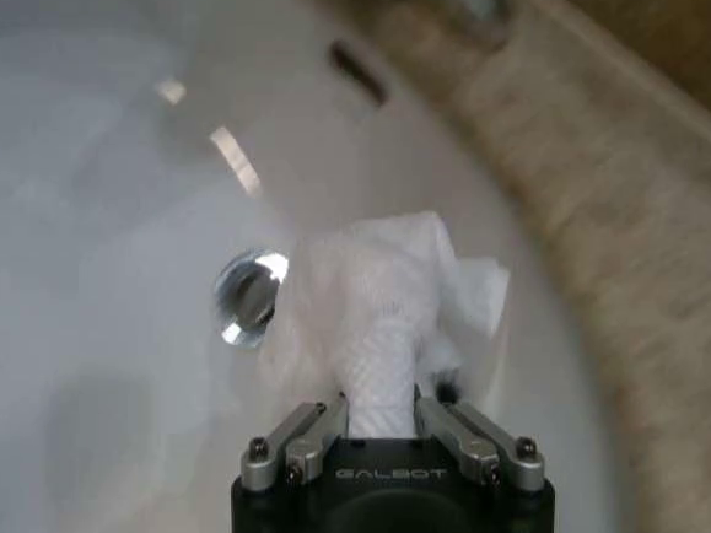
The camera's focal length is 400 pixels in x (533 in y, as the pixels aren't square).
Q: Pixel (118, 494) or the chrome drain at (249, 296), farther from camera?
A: the chrome drain at (249, 296)
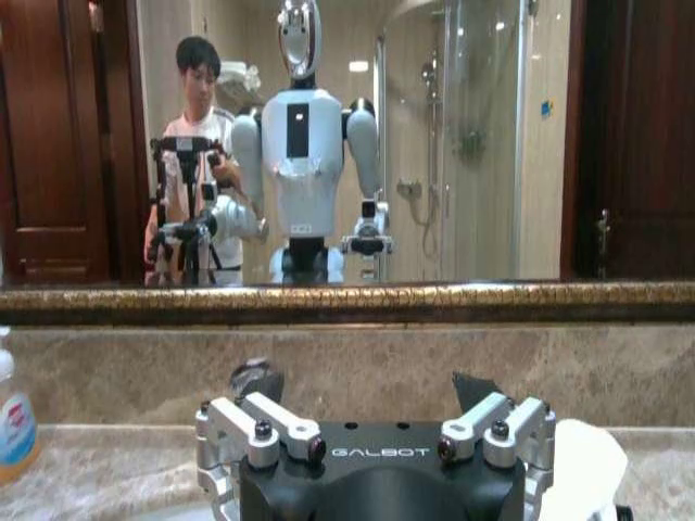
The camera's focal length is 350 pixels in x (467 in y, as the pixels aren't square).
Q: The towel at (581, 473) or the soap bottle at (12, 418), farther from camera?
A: the soap bottle
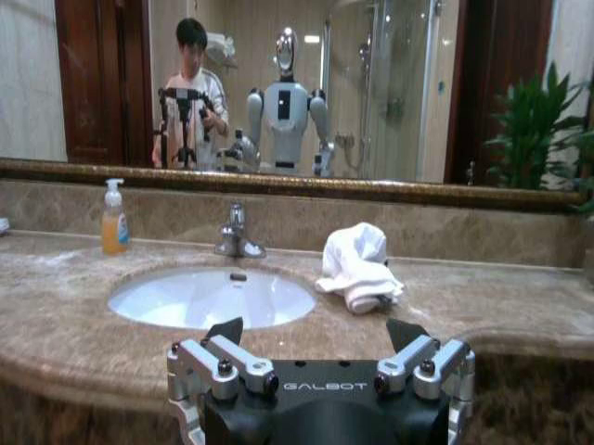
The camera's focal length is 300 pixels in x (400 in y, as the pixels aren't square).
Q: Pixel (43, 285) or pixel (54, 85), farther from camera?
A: pixel (54, 85)
